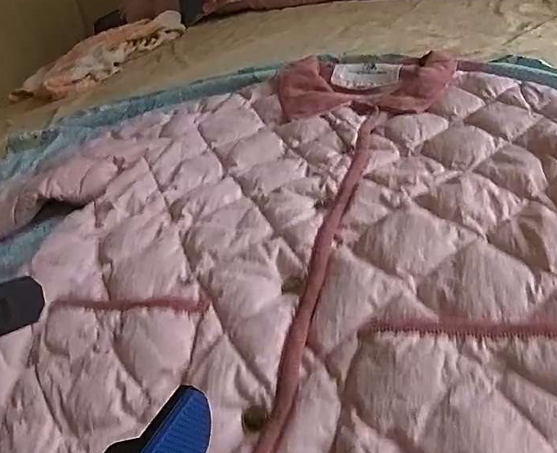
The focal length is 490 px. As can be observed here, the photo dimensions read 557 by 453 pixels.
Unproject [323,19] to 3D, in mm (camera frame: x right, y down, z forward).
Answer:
(85, -494, 1097)

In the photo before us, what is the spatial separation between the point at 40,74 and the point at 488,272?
1399 mm

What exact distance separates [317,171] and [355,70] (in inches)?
9.89

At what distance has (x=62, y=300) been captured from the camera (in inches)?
14.05

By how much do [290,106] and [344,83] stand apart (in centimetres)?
9.0

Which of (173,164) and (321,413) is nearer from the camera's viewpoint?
(321,413)

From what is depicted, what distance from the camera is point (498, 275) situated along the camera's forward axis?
26.8cm

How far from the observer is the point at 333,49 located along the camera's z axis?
33.93 inches

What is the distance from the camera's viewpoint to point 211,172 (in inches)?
18.97

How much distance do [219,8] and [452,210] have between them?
128.9 centimetres

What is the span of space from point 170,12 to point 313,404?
138.4 centimetres

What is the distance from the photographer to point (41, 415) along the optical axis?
0.271 meters

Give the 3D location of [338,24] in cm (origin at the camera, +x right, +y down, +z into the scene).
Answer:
(11.5, -45.6, 103.4)

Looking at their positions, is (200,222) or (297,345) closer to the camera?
(297,345)

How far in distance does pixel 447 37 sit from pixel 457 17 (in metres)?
0.161

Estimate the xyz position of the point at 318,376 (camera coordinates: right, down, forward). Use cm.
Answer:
(1.9, 7.8, 24.9)

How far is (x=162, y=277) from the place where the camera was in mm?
347

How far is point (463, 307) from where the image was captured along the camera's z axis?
0.256m

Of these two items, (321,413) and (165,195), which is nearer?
(321,413)

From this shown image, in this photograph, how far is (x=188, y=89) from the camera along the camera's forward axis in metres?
0.752

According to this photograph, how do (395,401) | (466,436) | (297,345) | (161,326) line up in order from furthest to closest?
1. (161,326)
2. (297,345)
3. (395,401)
4. (466,436)

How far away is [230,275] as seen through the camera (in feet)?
1.079

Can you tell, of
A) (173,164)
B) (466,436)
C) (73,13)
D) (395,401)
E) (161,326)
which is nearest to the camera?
(466,436)
